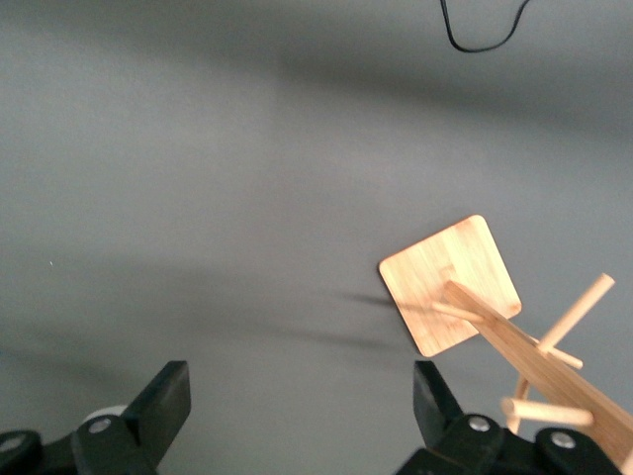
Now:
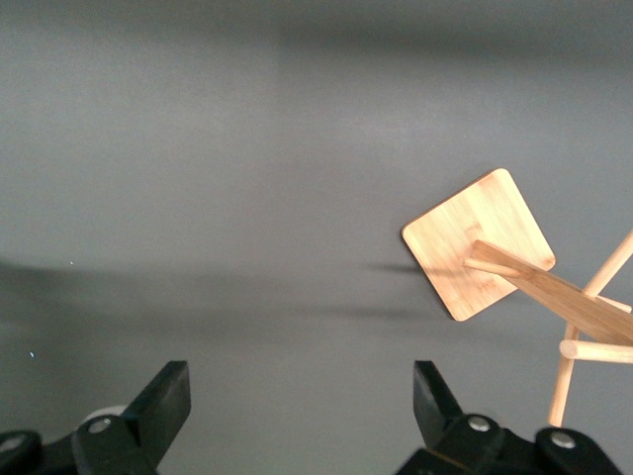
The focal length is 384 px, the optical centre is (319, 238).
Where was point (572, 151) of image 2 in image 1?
[545, 206]
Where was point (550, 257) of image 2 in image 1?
[516, 303]
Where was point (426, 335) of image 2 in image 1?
[393, 367]
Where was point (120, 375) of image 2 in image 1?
[86, 379]
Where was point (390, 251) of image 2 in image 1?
[366, 283]
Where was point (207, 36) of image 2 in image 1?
[211, 59]
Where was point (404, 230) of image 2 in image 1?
[381, 263]
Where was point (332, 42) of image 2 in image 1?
[330, 79]
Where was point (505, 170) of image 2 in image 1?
[482, 217]
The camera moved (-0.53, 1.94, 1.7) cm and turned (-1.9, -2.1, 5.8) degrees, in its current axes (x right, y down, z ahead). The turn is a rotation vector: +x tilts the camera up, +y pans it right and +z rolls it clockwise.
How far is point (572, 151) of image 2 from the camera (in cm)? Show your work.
In image 1: (545, 206)
Lens distortion: small
With the camera's turn undone = (545, 206) rotated by (1.9, 2.1, -5.8) degrees = (560, 168)
Parallax in y = 168 - 151 = 17 px
Pixels from centre = 168 - 238 = -70 px
Depth = (focal length × move down - pixels from centre × move ahead) / parallax = (384 × 1.94 - (-70) × 1.7) / 17 = (744.96 - (-119)) / 17 = 863.96 / 17 = 50.8 cm
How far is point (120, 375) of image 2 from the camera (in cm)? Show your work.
In image 1: (86, 379)
Lens distortion: small
With the camera's turn undone = (86, 379) rotated by (1.9, 2.1, -5.8) degrees = (122, 383)
Parallax in y = 383 - 375 = 8 px, too small to triangulate
Estimated depth ≈ 55.6 cm
